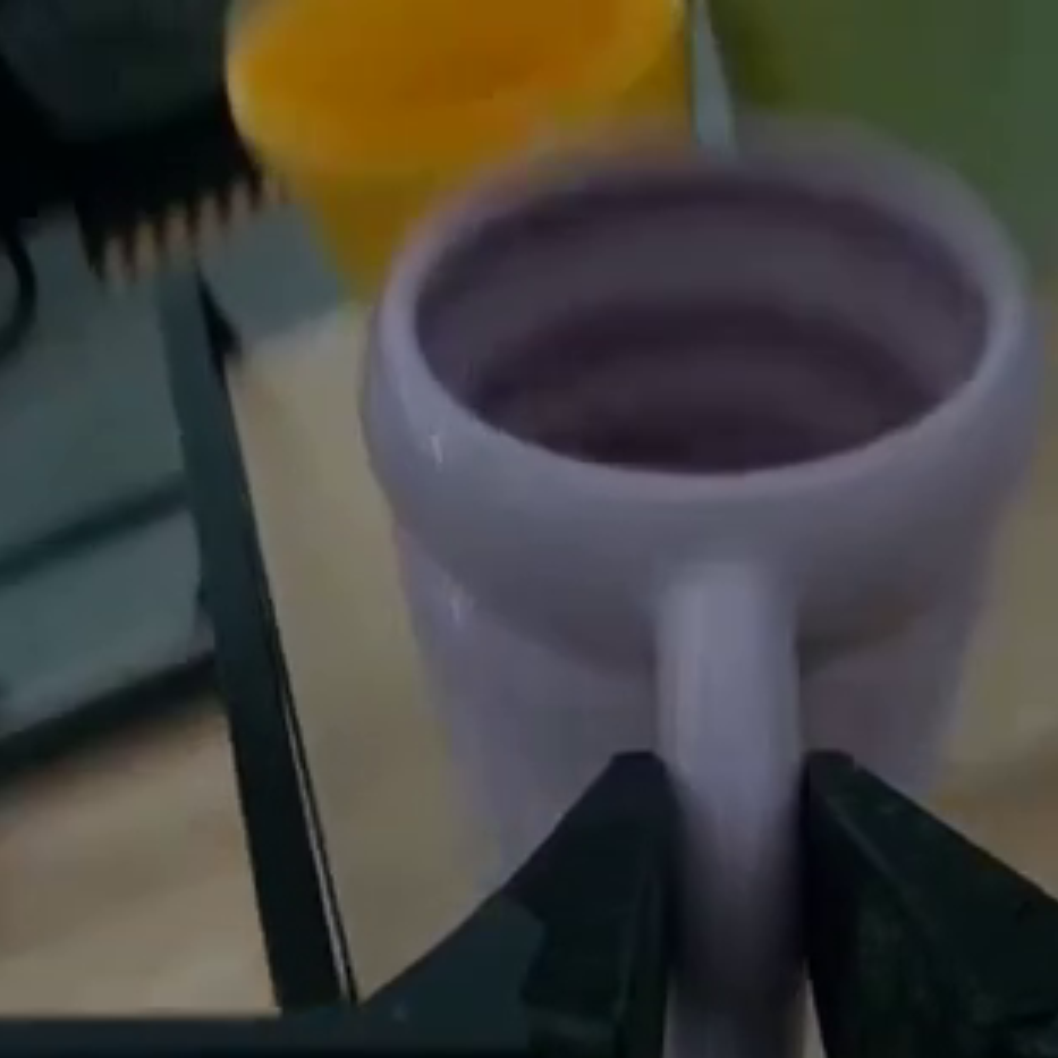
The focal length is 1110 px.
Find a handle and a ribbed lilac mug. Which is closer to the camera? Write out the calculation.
Handle: pixel (729, 678), depth: about 10.5 cm
Ribbed lilac mug: pixel (699, 379), depth: about 17.2 cm
Depths: 10.5 < 17.2
Closer: handle
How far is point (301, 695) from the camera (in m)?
0.246
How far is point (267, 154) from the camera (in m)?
0.199
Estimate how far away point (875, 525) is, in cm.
11.3
